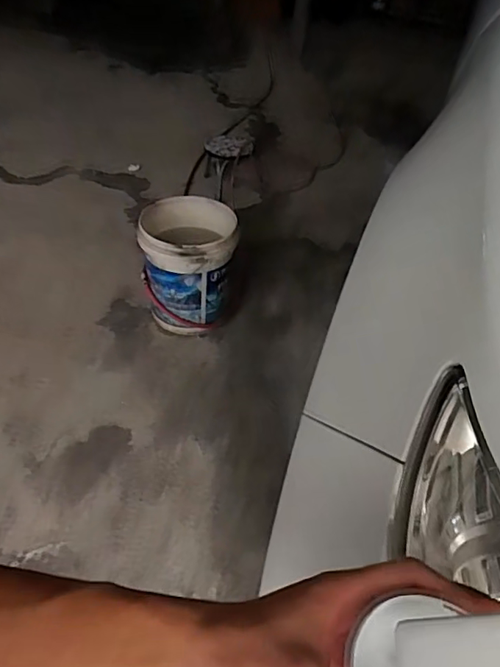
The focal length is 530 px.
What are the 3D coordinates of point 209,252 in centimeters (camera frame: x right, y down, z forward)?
(-11.6, -23.4, 153.0)

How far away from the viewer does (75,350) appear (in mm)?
1654

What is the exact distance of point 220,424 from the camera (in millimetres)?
1542

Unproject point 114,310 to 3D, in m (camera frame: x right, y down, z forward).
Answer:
(-0.469, -0.080, 1.823)

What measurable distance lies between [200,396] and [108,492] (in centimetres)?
43.0

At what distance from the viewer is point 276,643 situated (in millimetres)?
250

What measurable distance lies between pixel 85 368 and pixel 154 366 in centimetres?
21.1

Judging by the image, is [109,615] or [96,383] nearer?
[109,615]

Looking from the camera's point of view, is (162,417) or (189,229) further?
(189,229)

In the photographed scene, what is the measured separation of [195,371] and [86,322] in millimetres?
396

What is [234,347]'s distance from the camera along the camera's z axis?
68.95 inches

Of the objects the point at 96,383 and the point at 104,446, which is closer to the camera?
the point at 104,446

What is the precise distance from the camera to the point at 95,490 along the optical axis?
4.324 ft

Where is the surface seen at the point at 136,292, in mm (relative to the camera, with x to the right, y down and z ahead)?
(-403, -145, 1868)

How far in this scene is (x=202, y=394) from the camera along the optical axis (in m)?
1.645

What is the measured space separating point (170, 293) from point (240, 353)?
0.303 metres

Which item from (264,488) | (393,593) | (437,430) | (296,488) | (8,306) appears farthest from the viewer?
(8,306)

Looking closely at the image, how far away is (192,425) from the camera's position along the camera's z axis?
1545 millimetres

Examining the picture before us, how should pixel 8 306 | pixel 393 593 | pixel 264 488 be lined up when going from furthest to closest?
pixel 8 306
pixel 264 488
pixel 393 593

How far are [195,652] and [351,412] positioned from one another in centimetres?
30.5

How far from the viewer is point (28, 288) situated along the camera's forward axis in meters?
1.789

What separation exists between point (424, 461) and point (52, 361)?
1414 millimetres

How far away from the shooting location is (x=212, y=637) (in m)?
0.260
